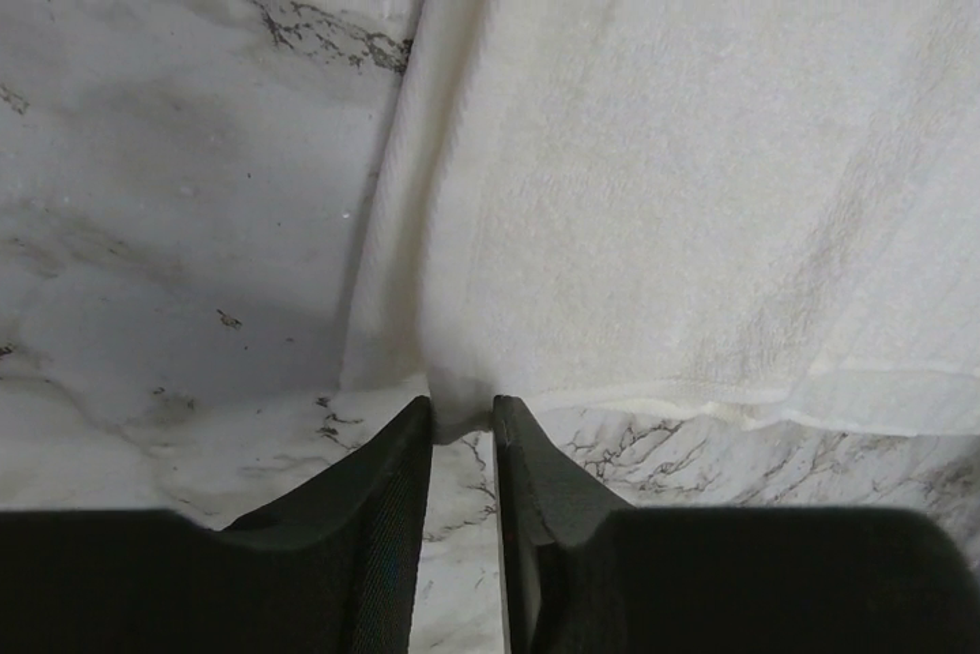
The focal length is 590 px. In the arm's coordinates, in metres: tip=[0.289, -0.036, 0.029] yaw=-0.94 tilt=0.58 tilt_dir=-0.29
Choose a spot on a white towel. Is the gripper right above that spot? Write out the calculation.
White towel: pixel (716, 218)
Where the gripper would land: (439, 379)
Error right in the image ≈ 0.091 m
Error up in the image ≈ 0.031 m
Image right, in the arm's axes = (cos(yaw), sin(yaw)) = (cos(-0.94), sin(-0.94)) = (0.590, -0.808)
Image up, in the arm's axes = (-sin(yaw), cos(yaw)) = (0.808, 0.590)
Move = error right * image right + error up * image up = 0.091 * (0.590, -0.808) + 0.031 * (0.808, 0.590) = (0.079, -0.055) m
New position = tip + move = (0.289, -0.036) + (0.079, -0.055) = (0.368, -0.091) m
Length of the move = sqrt(0.079^2 + (-0.055)^2) = 0.096 m
Lined up (within 0.02 m)? 0.096 >= 0.02, so no
